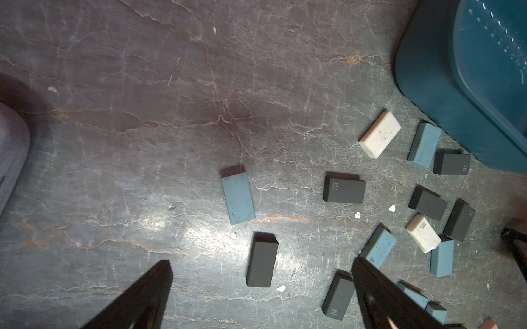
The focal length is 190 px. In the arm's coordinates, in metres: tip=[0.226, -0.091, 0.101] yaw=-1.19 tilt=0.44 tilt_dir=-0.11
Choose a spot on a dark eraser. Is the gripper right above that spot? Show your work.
Dark eraser: pixel (341, 291)
Going straight down, the gripper lands at: (242, 212)
Gap right in the image: about 0.111 m
Gap up in the image: about -0.095 m
Image right, in the arm's axes = (cos(yaw), sin(yaw)) = (cos(-1.19), sin(-1.19)) = (0.372, -0.928)
Image up, in the arm's axes = (-sin(yaw), cos(yaw)) = (0.928, 0.372)
Move = gap right * image right + gap up * image up = 0.111 * (0.372, -0.928) + (-0.095) * (0.928, 0.372) = (-0.047, -0.138) m
Goal = tip + move = (0.226, -0.091) + (-0.047, -0.138) = (0.179, -0.229) m
Length of the move = sqrt((-0.047)^2 + (-0.138)^2) = 0.146 m
Lined up (within 0.02 m)? 0.146 >= 0.02, so no
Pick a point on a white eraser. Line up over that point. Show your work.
White eraser: pixel (374, 142)
Going straight down, the gripper lands at: (242, 212)
Gap right in the image: about 0.142 m
Gap up in the image: about 0.064 m
Image right, in the arm's axes = (cos(yaw), sin(yaw)) = (cos(-1.19), sin(-1.19)) = (0.372, -0.928)
Image up, in the arm's axes = (-sin(yaw), cos(yaw)) = (0.928, 0.372)
Move = gap right * image right + gap up * image up = 0.142 * (0.372, -0.928) + 0.064 * (0.928, 0.372) = (0.112, -0.108) m
Goal = tip + move = (0.226, -0.091) + (0.112, -0.108) = (0.338, -0.199) m
Length of the move = sqrt(0.112^2 + (-0.108)^2) = 0.156 m
Already lined up (within 0.02 m)? 0.156 >= 0.02, so no
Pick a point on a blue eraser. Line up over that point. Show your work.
Blue eraser: pixel (429, 133)
Going straight down, the gripper lands at: (242, 212)
Gap right in the image: about 0.216 m
Gap up in the image: about 0.074 m
Image right, in the arm's axes = (cos(yaw), sin(yaw)) = (cos(-1.19), sin(-1.19)) = (0.372, -0.928)
Image up, in the arm's axes = (-sin(yaw), cos(yaw)) = (0.928, 0.372)
Move = gap right * image right + gap up * image up = 0.216 * (0.372, -0.928) + 0.074 * (0.928, 0.372) = (0.149, -0.173) m
Goal = tip + move = (0.226, -0.091) + (0.149, -0.173) = (0.375, -0.264) m
Length of the move = sqrt(0.149^2 + (-0.173)^2) = 0.228 m
Already lined up (within 0.02 m)? 0.228 >= 0.02, so no
